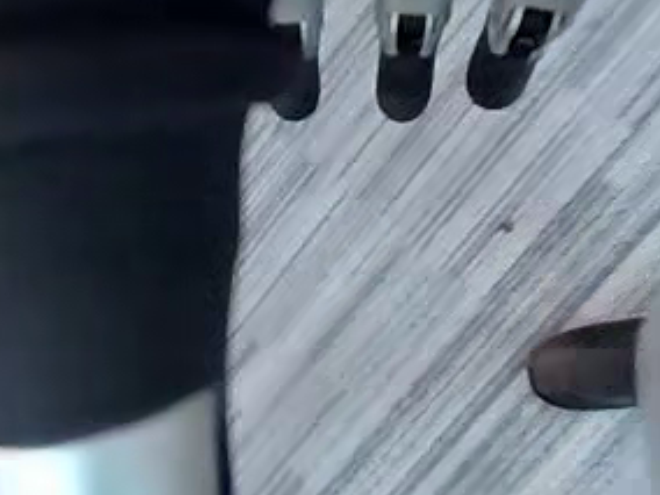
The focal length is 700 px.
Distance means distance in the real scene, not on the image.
How far does the spot at pixel (x=233, y=108) sit from the spot at pixel (x=433, y=291)? -> 516 millimeters
Which is the more faraway one, the spot at pixel (x=233, y=108) or the spot at pixel (x=449, y=414)? -> the spot at pixel (x=449, y=414)
What depth does the camera see the spot at pixel (x=540, y=112) at? -> 561 millimeters
How far apart, point to point, are the spot at pixel (x=449, y=414) and the spot at pixel (x=528, y=335)? -> 86 millimeters
Depth check: is the spot at pixel (x=433, y=291) in front of the spot at pixel (x=47, y=349) from the camera's point of view? -> nope
Compare the spot at pixel (x=147, y=36) with the spot at pixel (x=528, y=335): which one is closer to the camera? -> the spot at pixel (x=147, y=36)
